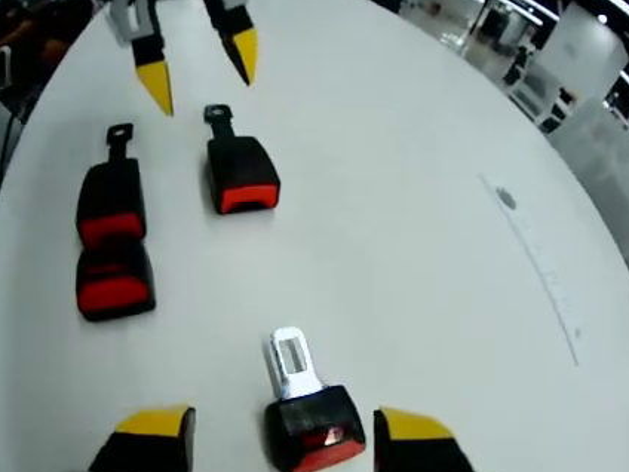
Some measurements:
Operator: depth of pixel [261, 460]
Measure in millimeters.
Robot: 146 millimeters
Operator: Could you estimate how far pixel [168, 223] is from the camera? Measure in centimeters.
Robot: 22.0 centimeters
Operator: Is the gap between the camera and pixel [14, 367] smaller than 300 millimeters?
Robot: Yes
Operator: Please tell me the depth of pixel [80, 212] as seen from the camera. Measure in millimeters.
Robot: 168 millimeters
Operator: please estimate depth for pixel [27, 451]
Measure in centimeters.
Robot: 9.4 centimeters
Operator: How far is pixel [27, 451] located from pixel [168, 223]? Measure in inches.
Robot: 7.8 inches
